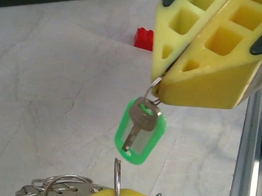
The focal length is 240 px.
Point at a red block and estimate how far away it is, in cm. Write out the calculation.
Location: (143, 38)
Endpoints: (142, 49), (144, 28)
Apparent size = √((144 − 142)² + (49 − 28)²) = 21 px
Physical size ≈ 3.7 cm
Depth = focal length × physical size ÷ apparent size = 240 × 3.7 ÷ 21 = 42.3 cm
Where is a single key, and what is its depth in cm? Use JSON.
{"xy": [142, 118], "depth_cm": 10.6}
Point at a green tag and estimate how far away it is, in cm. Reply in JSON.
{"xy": [139, 149], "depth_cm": 11.4}
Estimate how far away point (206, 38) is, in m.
0.09
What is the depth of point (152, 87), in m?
0.10
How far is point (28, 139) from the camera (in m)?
0.28
